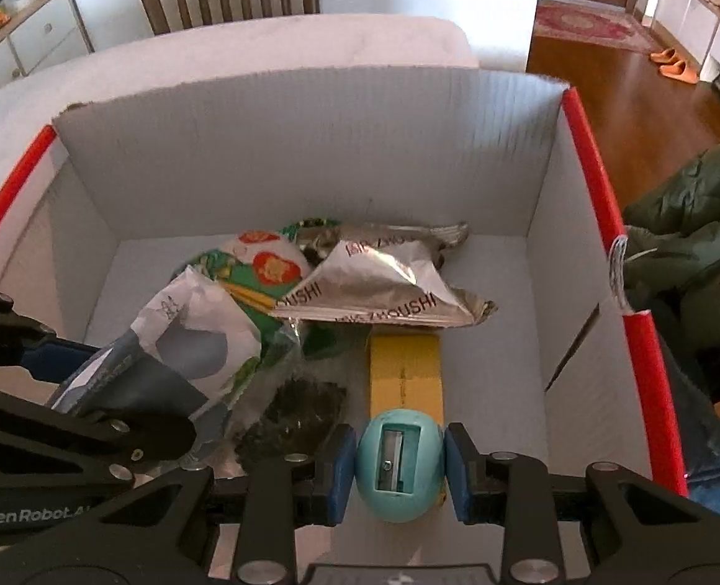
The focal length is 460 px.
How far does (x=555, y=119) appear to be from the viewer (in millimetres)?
186

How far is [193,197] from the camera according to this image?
0.842ft

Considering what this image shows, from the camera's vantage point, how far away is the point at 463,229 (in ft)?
0.802

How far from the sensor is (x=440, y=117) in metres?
0.199

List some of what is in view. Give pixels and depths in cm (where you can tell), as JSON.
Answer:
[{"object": "dark packet", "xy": [298, 414]}, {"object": "blue-and-white tissue pack", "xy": [180, 346]}, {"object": "silver snack bag", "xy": [379, 290], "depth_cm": 19.1}, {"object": "yellow box", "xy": [407, 371], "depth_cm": 18.9}, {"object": "white table", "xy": [255, 48], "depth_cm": 39.5}, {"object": "teal egg-shaped pencil sharpener", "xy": [399, 467], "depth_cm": 11.7}]

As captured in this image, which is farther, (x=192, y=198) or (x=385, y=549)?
(x=192, y=198)

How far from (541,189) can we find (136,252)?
0.797ft

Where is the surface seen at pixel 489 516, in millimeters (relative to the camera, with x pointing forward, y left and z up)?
(85, -26, -47)

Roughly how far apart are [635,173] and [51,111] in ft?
4.712

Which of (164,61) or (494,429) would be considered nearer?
(494,429)

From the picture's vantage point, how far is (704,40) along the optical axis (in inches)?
59.81

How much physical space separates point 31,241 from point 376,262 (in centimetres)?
18.5

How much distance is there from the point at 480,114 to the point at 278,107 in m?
0.094

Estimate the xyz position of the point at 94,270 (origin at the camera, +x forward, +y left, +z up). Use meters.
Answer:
(0.254, 0.167, 0.017)

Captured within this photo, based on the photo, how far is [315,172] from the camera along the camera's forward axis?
23.5cm

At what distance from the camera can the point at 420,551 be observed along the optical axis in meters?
0.174

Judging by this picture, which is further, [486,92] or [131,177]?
[131,177]

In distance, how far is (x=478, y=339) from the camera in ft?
0.721
